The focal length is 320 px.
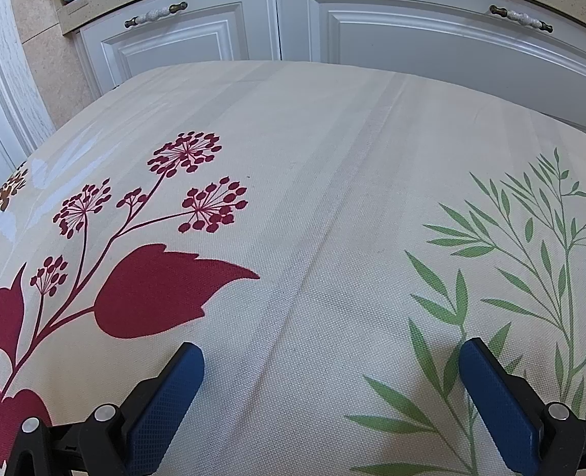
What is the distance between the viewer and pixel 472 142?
18.6 cm

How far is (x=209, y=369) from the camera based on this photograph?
0.356ft

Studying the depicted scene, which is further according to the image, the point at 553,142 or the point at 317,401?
the point at 553,142

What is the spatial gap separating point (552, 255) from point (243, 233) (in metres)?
0.16

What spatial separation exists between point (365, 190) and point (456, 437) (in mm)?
125

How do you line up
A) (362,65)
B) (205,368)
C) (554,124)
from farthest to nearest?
1. (362,65)
2. (554,124)
3. (205,368)

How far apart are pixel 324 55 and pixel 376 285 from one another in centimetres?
46.2

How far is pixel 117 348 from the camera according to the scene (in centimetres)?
11.7

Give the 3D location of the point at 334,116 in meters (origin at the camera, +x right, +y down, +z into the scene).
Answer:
(0.029, -0.089, 0.217)

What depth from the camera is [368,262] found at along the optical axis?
131mm

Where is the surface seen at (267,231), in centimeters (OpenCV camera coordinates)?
(-1.2, -0.3, 14.9)

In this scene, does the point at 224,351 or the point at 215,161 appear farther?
the point at 215,161

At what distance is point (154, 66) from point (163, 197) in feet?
1.46

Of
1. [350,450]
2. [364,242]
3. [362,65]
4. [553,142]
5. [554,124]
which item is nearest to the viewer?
[350,450]

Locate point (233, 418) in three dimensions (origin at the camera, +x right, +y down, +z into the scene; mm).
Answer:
(-22, 62, 95)

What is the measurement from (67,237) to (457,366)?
22.5cm

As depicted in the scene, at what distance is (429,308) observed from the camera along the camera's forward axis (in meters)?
0.11

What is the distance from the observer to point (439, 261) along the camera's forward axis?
5.01 inches

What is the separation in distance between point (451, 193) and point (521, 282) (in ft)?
0.20

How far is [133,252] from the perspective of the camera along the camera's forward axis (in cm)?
15.1

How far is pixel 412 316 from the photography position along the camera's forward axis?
11.2 centimetres

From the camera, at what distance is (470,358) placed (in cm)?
8.9

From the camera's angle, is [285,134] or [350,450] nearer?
[350,450]
